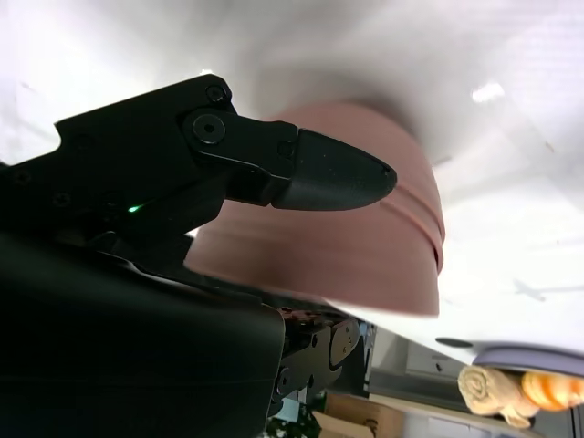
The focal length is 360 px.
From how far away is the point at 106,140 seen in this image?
8.2 centimetres

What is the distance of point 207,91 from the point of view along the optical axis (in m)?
0.098

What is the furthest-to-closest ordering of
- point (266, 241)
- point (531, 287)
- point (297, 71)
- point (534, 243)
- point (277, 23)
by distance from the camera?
point (531, 287)
point (534, 243)
point (297, 71)
point (277, 23)
point (266, 241)

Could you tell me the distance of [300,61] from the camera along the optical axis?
0.179 metres

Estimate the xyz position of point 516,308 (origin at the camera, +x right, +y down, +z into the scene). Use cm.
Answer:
(25.7, 10.2, 41.4)

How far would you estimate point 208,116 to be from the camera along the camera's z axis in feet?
0.305

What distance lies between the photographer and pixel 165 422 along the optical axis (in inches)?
2.73

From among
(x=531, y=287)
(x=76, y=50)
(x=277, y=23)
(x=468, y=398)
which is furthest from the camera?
(x=468, y=398)

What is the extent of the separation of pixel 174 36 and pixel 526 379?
60.6 centimetres

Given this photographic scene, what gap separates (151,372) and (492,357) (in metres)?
0.568

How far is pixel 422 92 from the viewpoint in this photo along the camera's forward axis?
0.178 m

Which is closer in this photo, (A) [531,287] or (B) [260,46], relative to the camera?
(B) [260,46]

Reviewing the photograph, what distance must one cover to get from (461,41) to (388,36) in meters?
0.030

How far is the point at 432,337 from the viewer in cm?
59.7

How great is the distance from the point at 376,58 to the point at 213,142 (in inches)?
4.40

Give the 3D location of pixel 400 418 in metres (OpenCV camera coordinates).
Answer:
(0.564, 1.053, 1.903)

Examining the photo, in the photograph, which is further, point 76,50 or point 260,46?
point 76,50

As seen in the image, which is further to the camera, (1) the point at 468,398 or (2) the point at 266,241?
(1) the point at 468,398

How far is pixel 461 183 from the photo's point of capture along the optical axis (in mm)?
236

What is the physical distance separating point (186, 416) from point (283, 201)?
59 mm

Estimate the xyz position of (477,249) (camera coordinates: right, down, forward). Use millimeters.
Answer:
(160, 25, 312)

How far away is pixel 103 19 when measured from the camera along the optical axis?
0.185 metres

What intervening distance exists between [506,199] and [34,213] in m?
0.257
